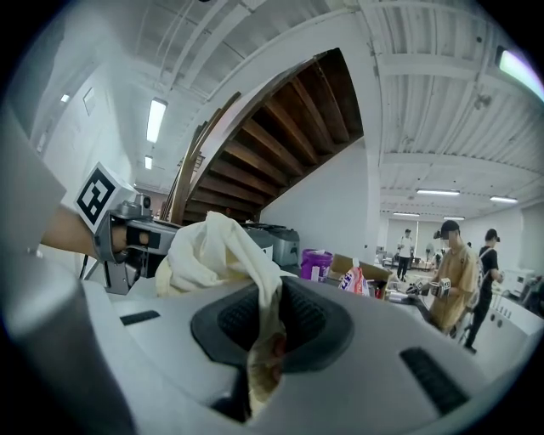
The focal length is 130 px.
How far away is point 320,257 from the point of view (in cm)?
59.2

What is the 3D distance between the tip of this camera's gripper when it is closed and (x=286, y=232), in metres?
1.385

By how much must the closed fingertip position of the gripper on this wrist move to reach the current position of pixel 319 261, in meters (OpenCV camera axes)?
(0.216, 0.174, 0.483)

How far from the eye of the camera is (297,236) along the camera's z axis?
1616mm

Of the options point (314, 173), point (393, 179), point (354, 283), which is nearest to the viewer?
point (354, 283)

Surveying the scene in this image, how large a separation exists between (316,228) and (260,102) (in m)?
1.537

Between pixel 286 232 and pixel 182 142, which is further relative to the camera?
pixel 182 142

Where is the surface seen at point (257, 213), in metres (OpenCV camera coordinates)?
(-0.359, -0.025, 2.355)

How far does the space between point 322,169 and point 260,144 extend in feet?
3.186

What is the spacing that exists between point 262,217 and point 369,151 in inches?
79.26

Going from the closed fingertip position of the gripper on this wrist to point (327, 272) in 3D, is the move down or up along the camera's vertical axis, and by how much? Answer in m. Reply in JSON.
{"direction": "down", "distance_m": 0.247}

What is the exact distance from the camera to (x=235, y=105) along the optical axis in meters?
1.050

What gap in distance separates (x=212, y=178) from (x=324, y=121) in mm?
1490

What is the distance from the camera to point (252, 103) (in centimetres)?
85.5

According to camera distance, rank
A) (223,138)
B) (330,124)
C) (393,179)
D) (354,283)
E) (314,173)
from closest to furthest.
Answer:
(354,283) → (223,138) → (330,124) → (314,173) → (393,179)

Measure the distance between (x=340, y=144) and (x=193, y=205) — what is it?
2250 millimetres

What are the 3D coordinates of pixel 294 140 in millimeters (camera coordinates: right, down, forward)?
(199, -824, 1290)

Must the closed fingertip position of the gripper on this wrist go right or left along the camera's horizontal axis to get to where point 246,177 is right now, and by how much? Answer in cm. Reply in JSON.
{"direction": "left", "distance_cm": 37.5}

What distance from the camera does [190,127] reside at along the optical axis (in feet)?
5.329

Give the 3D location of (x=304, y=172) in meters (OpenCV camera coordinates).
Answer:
(0.425, -0.648, 1.846)

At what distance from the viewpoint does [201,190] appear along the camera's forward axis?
1.551 m

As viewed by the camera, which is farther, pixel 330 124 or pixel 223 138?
pixel 330 124

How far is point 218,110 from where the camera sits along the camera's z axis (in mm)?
1176

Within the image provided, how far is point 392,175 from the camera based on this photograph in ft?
6.968

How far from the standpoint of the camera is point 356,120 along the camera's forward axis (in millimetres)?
1207

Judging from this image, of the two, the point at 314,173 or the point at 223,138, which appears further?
the point at 314,173

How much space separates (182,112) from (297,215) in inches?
95.49
